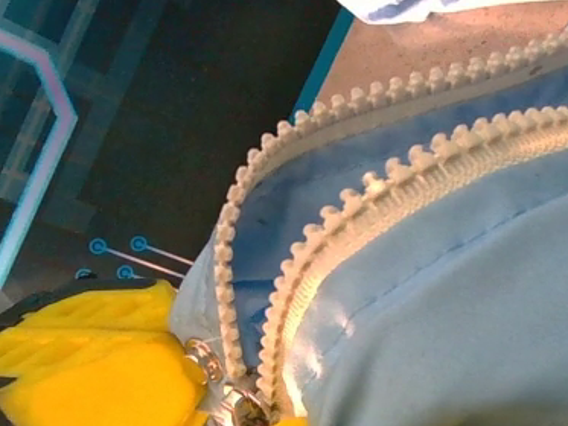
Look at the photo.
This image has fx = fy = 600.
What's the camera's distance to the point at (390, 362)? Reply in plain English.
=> Roughly 2.9 in from the viewpoint.
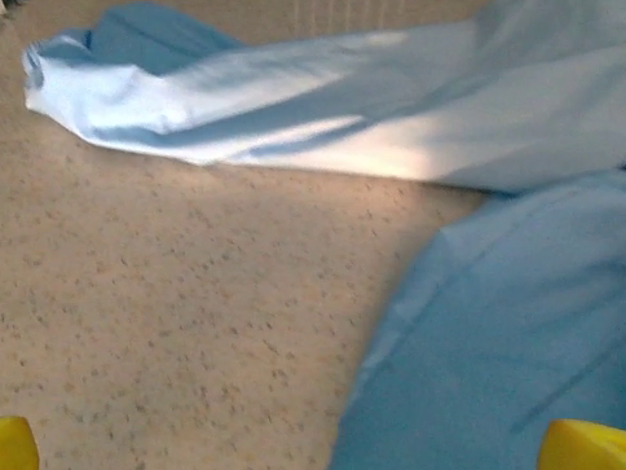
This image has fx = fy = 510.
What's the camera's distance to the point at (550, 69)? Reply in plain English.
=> Roughly 11.8 in from the viewpoint.
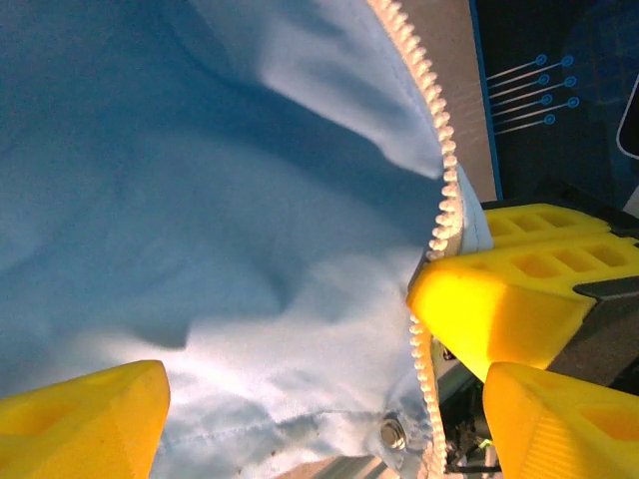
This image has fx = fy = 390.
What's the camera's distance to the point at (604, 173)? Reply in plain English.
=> Roughly 26.0 in from the viewpoint.
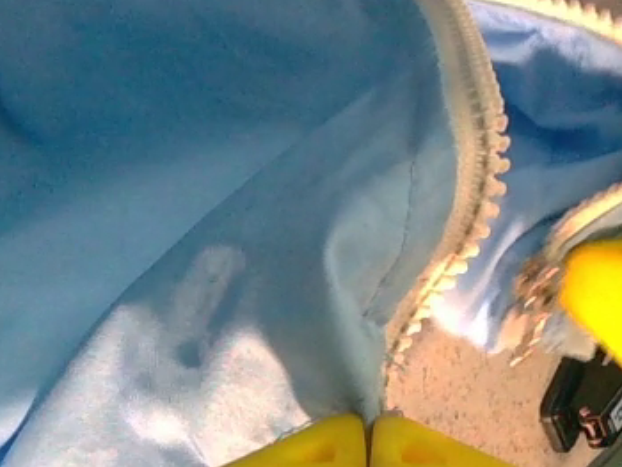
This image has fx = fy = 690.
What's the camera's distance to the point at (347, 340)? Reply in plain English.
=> Roughly 3.9 in from the viewpoint.
